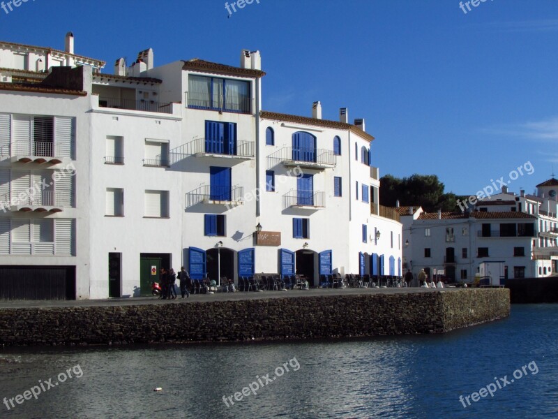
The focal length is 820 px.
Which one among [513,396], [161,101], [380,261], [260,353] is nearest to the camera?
[513,396]

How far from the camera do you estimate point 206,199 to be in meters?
50.3

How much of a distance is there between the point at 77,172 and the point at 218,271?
11.0 metres

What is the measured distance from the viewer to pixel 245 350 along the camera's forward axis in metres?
36.5

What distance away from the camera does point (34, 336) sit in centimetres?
3597

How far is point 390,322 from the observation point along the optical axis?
4331 centimetres

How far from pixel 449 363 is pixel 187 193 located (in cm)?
2177

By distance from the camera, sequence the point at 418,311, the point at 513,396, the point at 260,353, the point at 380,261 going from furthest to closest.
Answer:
the point at 380,261, the point at 418,311, the point at 260,353, the point at 513,396

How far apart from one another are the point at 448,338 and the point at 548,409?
1674cm

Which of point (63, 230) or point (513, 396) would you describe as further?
point (63, 230)

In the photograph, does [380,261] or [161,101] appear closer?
[161,101]

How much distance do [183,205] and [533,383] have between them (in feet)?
84.4

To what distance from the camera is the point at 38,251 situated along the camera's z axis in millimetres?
44688

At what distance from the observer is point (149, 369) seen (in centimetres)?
3114

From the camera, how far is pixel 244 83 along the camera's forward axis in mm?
53156

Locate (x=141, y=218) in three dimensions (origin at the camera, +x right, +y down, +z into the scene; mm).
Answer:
(-8028, 508, 47938)

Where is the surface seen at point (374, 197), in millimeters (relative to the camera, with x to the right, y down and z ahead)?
(7675, -984, 66312)

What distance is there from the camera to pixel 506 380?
30.6m

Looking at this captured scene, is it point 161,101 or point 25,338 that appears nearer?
point 25,338

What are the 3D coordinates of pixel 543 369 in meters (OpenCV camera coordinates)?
(10.54, 6.39, 32.84)

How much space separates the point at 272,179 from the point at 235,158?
3669 mm

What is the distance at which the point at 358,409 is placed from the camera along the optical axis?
999 inches

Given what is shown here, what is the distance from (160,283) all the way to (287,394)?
18.5 meters
